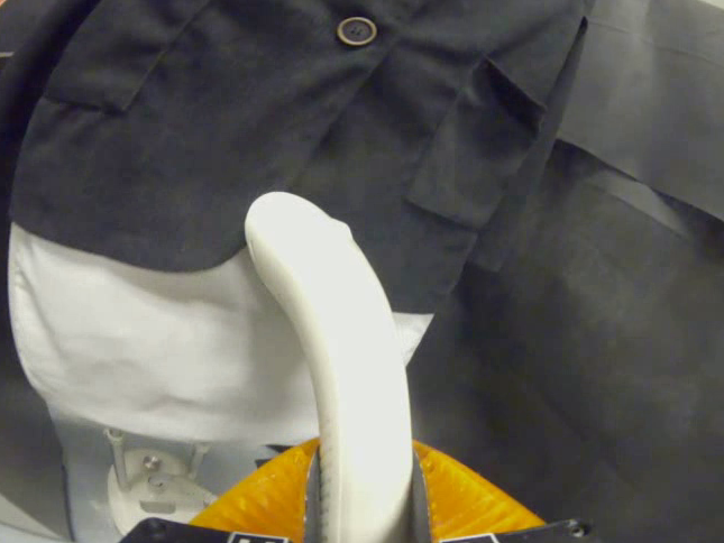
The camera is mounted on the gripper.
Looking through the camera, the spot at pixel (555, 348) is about 40 cm away.
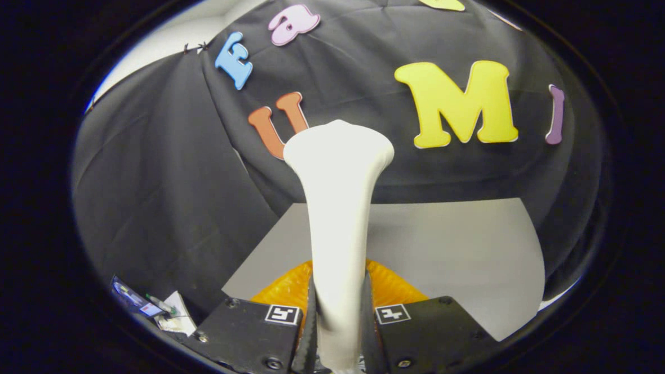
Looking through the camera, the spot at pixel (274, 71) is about 51 cm away.
